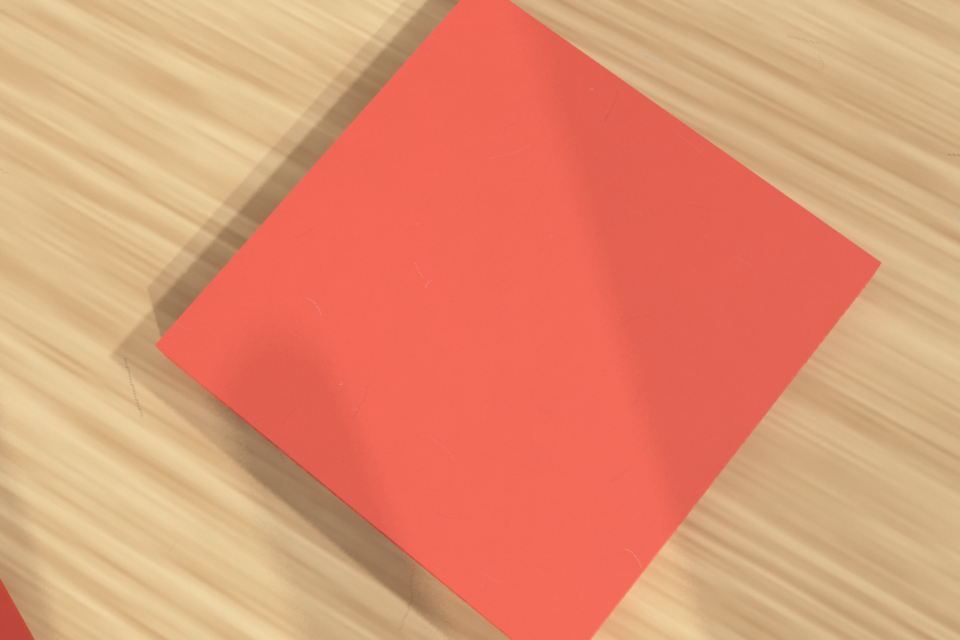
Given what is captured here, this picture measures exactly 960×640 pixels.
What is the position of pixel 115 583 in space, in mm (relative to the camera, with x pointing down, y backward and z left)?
(52, -300, 72)

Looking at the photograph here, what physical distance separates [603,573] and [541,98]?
0.099m

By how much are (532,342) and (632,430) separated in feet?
0.086

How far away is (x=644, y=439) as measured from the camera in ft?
0.964

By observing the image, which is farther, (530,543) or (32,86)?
(32,86)

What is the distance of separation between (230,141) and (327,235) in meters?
0.035

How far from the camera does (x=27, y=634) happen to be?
0.296m

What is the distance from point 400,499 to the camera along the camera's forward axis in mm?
293

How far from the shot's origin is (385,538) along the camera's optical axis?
30.0cm

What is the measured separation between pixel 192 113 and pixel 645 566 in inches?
5.40

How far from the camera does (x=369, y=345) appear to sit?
30.2 cm

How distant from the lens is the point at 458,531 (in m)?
0.290

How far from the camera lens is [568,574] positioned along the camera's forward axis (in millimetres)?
287

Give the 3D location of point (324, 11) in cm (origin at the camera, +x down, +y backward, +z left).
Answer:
(-6.8, -33.4, 3.4)

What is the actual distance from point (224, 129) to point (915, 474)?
0.527ft

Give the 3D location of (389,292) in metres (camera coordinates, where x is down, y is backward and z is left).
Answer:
(-0.006, -0.305, 0.018)

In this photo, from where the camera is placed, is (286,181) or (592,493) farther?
(286,181)

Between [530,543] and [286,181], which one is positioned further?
[286,181]

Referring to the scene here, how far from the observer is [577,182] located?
30.9 centimetres

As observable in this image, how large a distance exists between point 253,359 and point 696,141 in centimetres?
10.0

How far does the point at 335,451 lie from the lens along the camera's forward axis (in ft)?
0.971
